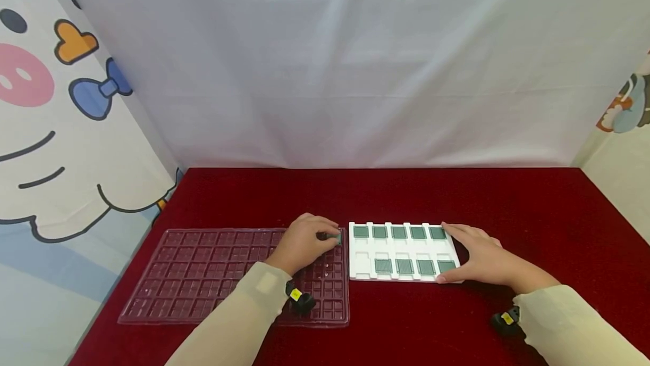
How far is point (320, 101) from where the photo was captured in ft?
1.820

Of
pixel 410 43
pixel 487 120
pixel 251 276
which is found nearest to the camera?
pixel 251 276

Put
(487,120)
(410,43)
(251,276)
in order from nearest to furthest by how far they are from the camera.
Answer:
(251,276)
(410,43)
(487,120)

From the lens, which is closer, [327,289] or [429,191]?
[327,289]

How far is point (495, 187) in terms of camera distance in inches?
24.80

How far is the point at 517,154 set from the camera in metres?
0.647

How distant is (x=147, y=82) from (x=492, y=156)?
787mm

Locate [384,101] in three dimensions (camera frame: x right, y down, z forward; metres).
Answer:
(0.120, -0.183, 0.550)

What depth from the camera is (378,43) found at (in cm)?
47.1

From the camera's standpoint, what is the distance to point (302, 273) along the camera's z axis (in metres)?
0.503

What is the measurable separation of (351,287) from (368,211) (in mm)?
183

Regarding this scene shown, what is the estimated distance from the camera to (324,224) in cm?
50.2

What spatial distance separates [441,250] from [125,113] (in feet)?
2.270

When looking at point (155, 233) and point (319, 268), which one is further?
point (155, 233)

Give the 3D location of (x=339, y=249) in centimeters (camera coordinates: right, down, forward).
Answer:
(2.8, 14.5, 53.2)

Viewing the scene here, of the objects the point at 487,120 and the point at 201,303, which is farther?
the point at 487,120

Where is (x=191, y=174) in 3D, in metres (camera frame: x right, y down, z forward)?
(-0.359, -0.024, 0.727)

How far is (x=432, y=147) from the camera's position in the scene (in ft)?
2.068

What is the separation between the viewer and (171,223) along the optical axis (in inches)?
24.00

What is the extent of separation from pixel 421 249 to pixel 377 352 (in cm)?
21.0

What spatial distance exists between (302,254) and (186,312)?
9.08 inches

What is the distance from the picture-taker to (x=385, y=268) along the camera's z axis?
0.493m

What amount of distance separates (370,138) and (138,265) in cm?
56.0
